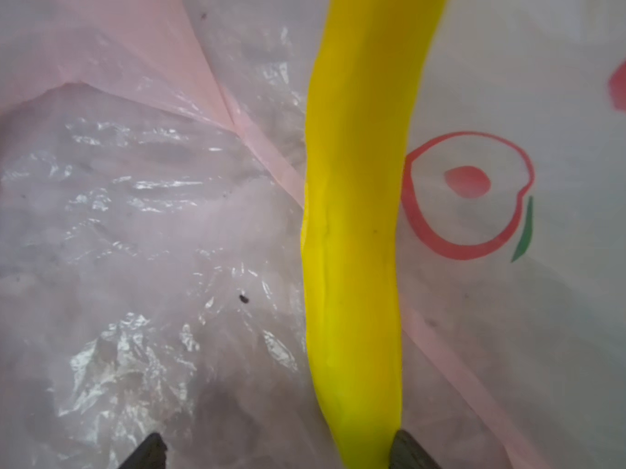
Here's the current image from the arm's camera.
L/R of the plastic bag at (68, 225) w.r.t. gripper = Left
